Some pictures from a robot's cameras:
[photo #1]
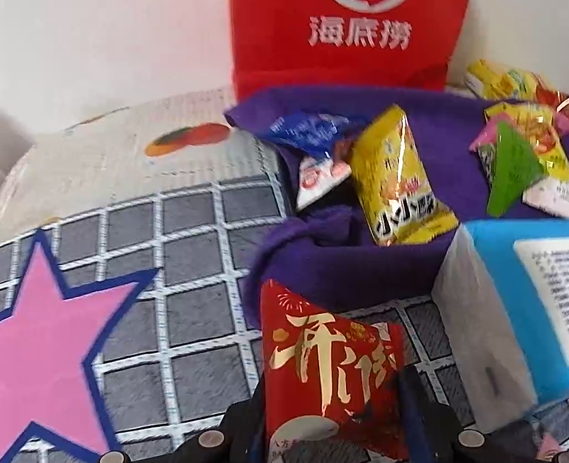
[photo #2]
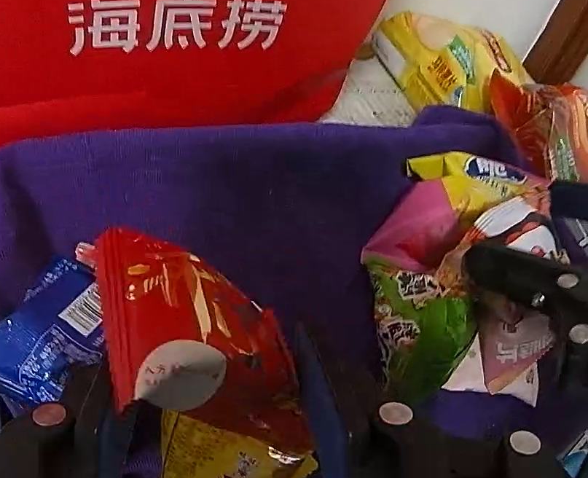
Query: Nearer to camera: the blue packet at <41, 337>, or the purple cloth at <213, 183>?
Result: the blue packet
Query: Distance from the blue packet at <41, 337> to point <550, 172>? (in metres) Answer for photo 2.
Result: about 0.337 meters
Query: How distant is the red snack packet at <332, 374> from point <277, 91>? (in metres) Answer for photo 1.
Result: about 0.261 meters
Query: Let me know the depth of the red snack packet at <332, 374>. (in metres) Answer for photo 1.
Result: about 0.088 meters
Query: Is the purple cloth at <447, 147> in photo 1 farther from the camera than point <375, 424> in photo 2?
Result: yes
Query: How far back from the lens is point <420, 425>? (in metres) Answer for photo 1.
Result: about 0.072 meters
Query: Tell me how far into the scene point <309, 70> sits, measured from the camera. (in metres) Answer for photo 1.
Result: about 0.296 meters
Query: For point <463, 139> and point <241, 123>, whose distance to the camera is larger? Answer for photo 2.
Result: point <463, 139>
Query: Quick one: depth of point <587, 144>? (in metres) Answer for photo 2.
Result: about 0.336 meters
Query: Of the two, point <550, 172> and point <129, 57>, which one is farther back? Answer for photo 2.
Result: point <550, 172>
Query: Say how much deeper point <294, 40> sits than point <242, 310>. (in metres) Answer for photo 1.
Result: about 0.098 meters
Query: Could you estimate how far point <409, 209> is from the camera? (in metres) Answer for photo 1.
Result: about 0.185 meters
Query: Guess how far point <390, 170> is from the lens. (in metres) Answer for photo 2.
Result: about 0.262 meters
